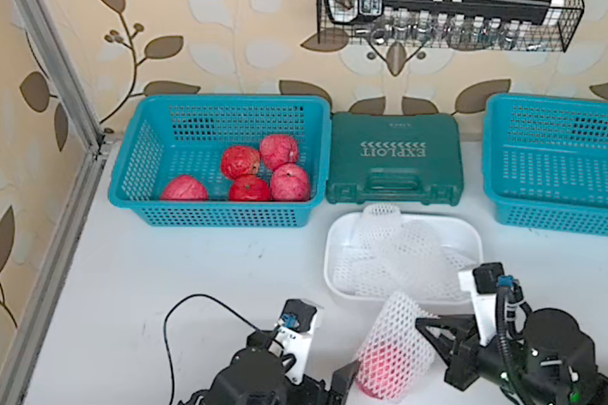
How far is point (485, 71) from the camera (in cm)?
114.4
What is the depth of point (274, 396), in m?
0.639
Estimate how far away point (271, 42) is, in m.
1.099
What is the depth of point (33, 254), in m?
1.065
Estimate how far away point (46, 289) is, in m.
1.072
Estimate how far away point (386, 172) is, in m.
1.119
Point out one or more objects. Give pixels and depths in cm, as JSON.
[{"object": "netted apple", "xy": [240, 161], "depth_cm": 112.0}, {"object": "black white tool in basket", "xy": [401, 3], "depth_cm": 87.1}, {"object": "green plastic tool case", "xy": [373, 158], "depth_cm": 114.0}]
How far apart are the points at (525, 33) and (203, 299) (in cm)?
56.7
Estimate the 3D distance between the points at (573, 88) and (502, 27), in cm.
35.2
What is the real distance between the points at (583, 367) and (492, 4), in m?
0.473
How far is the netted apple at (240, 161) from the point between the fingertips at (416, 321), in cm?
47.0
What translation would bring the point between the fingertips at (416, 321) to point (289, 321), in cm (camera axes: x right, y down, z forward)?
-15.3, -2.3, -12.2
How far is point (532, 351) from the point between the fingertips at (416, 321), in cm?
20.2
